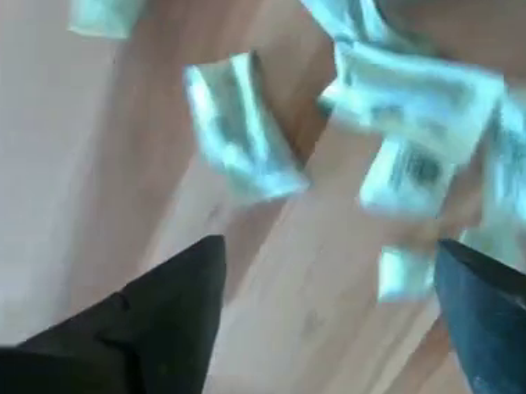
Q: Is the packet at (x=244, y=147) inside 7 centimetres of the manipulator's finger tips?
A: Nope.
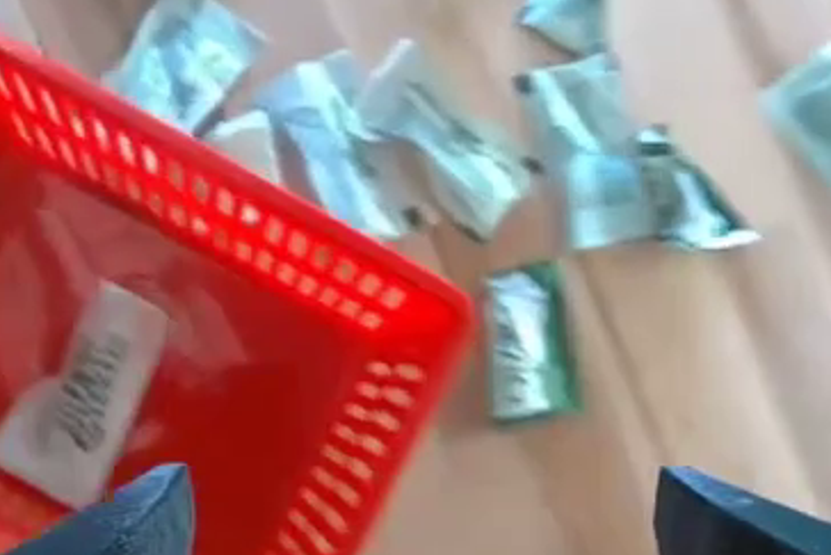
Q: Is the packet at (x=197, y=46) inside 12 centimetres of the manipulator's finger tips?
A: Nope.
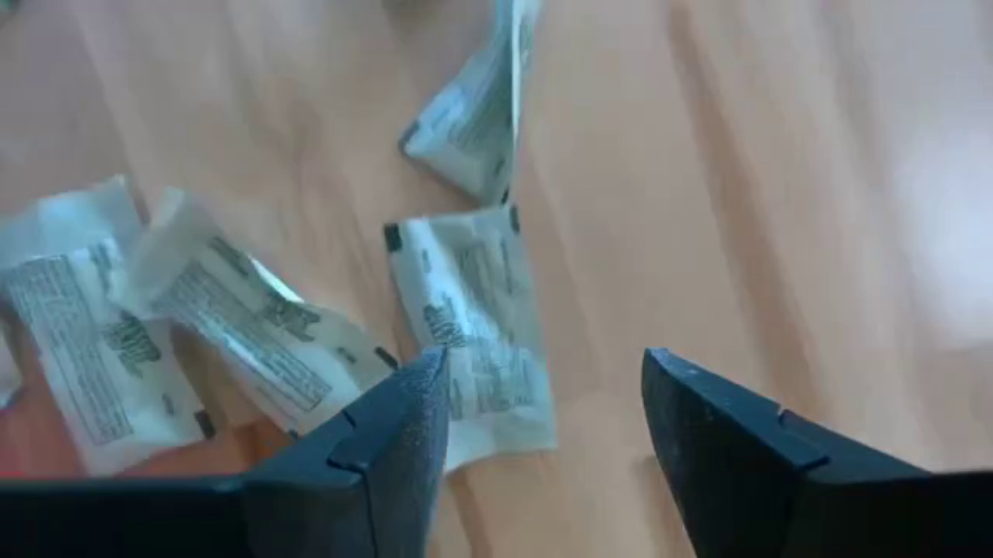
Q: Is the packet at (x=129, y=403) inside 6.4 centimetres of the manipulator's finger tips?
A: Nope.
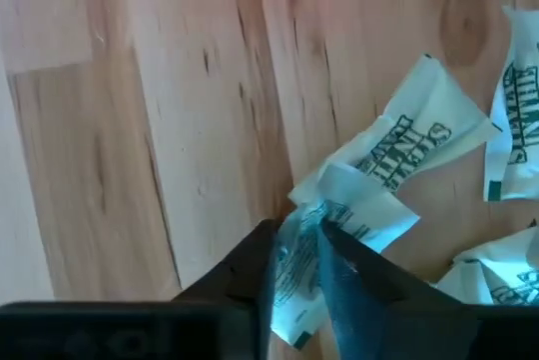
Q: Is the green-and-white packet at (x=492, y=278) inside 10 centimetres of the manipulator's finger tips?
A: Yep.
